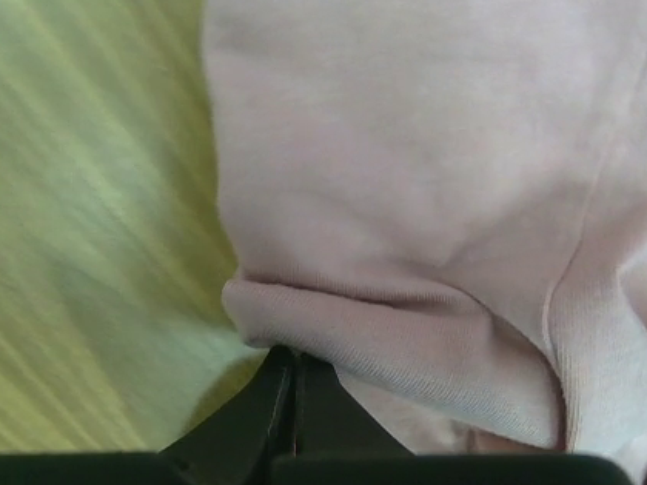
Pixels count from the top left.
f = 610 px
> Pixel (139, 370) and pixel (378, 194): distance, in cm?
I get 7.1 centimeters.
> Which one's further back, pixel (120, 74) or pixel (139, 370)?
Pixel (139, 370), by depth.
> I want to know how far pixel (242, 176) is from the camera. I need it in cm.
Somewhere near 12.6 centimeters.
